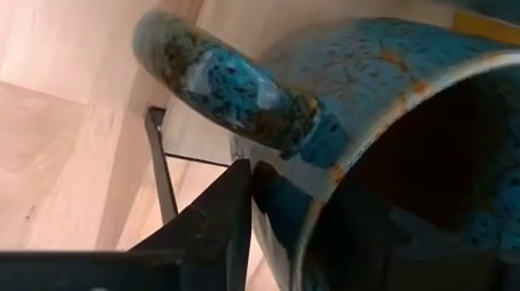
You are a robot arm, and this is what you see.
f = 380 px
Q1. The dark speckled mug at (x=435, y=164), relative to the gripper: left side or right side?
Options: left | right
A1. right

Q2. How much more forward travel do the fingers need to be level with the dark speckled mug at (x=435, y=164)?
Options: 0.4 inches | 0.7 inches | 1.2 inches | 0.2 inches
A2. 1.2 inches

